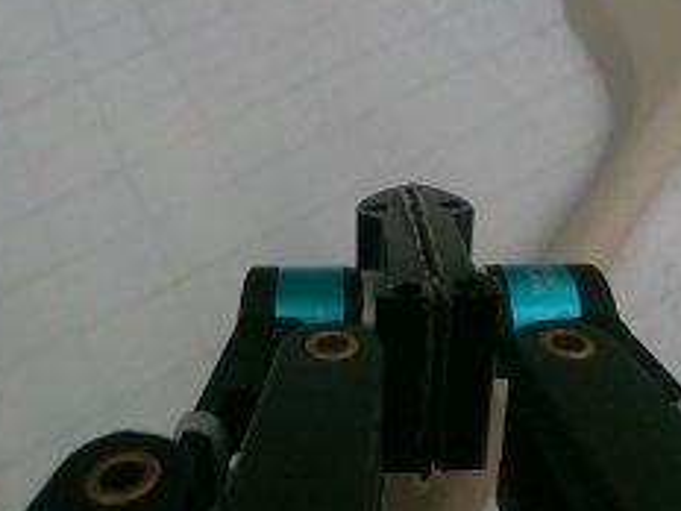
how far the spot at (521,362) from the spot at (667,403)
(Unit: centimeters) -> Estimated: 1.4cm.
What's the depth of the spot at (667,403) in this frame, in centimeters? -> Its depth is about 6.0cm.
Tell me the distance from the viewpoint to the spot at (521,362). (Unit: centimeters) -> Depth: 6.8cm.
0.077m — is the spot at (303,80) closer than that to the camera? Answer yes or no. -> no
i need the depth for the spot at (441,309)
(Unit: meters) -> Its depth is about 0.075m.
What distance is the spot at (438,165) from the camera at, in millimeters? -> That's 155mm.
